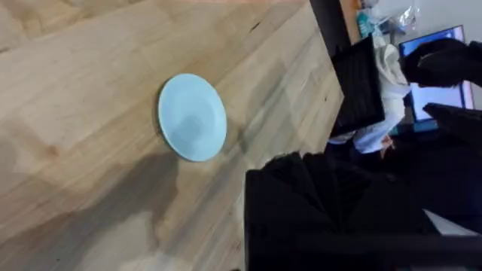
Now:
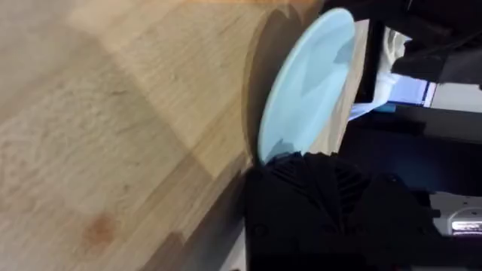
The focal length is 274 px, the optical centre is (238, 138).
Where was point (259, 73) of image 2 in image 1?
[148, 99]
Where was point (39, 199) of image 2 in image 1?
[29, 134]
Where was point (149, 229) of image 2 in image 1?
[78, 158]
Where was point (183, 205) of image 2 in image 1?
[99, 154]
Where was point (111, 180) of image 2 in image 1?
[56, 134]
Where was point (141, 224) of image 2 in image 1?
[73, 154]
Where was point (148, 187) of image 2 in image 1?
[75, 140]
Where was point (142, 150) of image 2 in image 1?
[69, 126]
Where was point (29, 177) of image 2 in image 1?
[26, 127]
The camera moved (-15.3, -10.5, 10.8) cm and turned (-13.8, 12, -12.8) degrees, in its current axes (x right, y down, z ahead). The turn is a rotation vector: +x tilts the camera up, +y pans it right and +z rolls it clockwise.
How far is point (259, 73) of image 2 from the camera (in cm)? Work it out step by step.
Match in image 1: (148, 99)
Lens distortion: small
Without the rotation = (148, 99) rotated by (13.8, -12, 12.8) degrees = (90, -10)
Shift in x = 90 - 259 = -169 px
Pixels from centre = 90 - 238 = -148 px
Depth = (focal length × move right - pixels from centre × move ahead) / shift = (274 × (-15.3) - (-148) × 10.8) / (-169) = (-4192.2 - (-1598.4)) / (-169) = -2593.8 / (-169) = 15.3 cm
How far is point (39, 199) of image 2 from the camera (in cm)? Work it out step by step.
Match in image 1: (29, 134)
Lens distortion: small
Without the rotation = (29, 134) rotated by (13.8, -12, 12.8) degrees = (-83, -11)
Shift in y = -11 - 199 = -210 px
Pixels from centre = -11 - 138 = -149 px
Depth = (focal length × move down - pixels from centre × move ahead) / shift = (274 × (-10.5) - (-149) × 10.8) / (-210) = (-2877 - (-1609.2)) / (-210) = -1267.8 / (-210) = 6.0 cm
